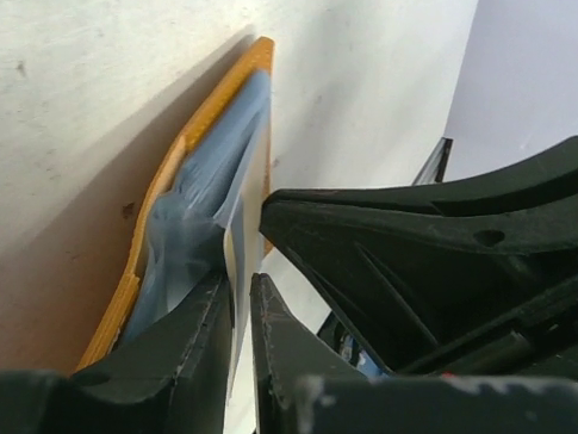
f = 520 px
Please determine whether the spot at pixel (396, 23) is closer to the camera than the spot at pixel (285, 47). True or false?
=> false
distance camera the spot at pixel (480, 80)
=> 67.9 cm
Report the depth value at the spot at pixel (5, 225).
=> 10.5 cm
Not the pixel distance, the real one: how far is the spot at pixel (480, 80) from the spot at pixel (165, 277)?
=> 64.4 cm
